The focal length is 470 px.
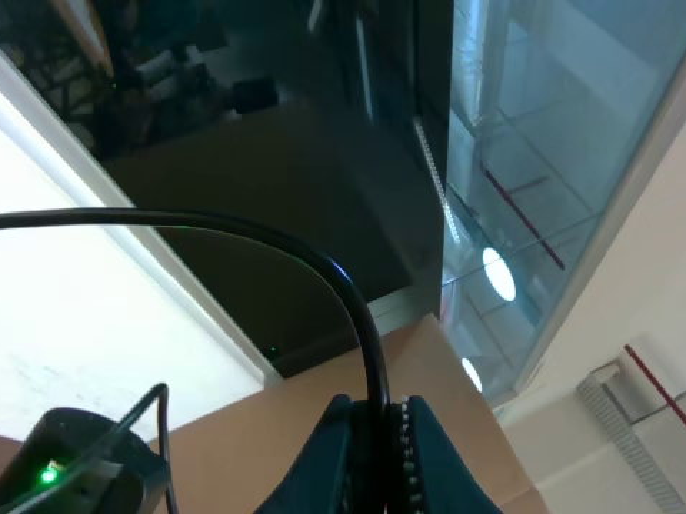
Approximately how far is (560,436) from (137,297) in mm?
3431

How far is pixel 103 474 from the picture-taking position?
0.729ft

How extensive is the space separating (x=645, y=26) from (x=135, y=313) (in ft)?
3.112

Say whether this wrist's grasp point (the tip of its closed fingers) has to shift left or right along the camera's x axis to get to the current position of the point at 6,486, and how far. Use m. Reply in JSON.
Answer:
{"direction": "left", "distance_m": 0.157}

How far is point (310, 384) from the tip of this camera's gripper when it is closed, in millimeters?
961

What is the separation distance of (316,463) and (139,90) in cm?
51.2

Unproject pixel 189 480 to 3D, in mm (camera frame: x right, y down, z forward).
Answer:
(-306, 450, 956)

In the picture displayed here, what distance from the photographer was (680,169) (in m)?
0.990

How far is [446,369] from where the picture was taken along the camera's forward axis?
3.256ft

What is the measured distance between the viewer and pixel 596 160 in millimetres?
1055

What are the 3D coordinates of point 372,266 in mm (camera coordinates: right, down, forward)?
(62, 19, 942)

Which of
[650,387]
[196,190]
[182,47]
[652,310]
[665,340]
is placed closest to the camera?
[182,47]

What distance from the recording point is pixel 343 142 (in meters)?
0.654

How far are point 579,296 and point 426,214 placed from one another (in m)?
0.886

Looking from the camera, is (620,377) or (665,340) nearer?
(665,340)

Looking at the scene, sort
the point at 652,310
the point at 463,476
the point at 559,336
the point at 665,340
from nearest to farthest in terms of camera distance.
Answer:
the point at 463,476 < the point at 559,336 < the point at 652,310 < the point at 665,340

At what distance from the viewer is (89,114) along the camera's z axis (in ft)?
1.598

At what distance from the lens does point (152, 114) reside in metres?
0.518

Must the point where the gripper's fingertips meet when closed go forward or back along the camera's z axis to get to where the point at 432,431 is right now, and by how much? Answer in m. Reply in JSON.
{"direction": "back", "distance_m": 0.019}

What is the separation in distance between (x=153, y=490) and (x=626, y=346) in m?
3.206

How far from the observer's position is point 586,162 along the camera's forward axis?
3.567 feet

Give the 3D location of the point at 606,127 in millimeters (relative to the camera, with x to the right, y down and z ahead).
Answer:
(581, -285, 971)

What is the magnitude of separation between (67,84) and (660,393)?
328.2 cm

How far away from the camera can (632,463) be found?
9.872 ft

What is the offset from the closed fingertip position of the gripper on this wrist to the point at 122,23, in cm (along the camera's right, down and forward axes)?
(-20.8, -24.8, 34.6)

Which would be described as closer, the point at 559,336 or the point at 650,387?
the point at 559,336
